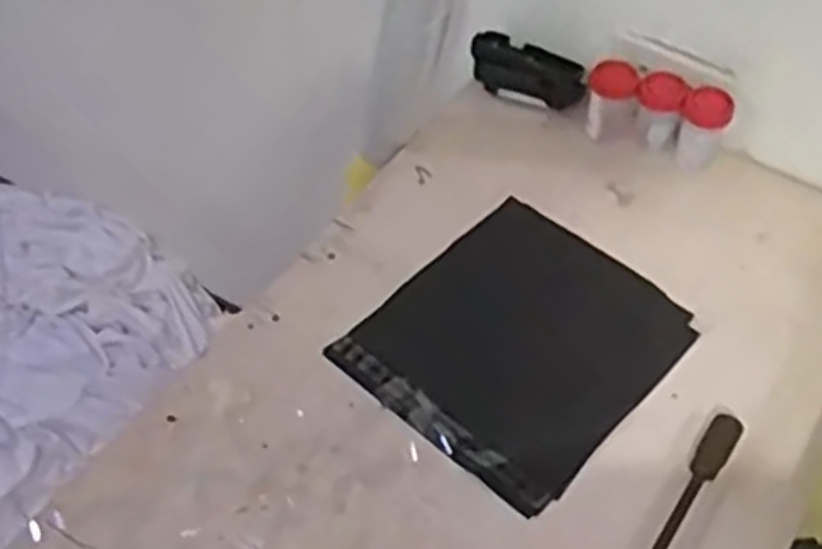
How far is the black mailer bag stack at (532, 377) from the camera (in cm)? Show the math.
Edges: (417, 271), (614, 432)
True span ≈ 20.6 cm
Apparent span = √((614 − 417)² + (432 − 271)²) = 254 px
Focal length ≈ 930 px
Distance from the camera = focal length × true span ÷ apparent span = 930 × 20.6 ÷ 254 = 75.4 cm
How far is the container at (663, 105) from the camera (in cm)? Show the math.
Edges: (669, 71), (645, 146)
True span ≈ 7.3 cm
Apparent span = √((669 − 645)² + (146 − 71)²) = 79 px
Distance from the camera = focal length × true span ÷ apparent span = 930 × 7.3 ÷ 79 = 85.9 cm
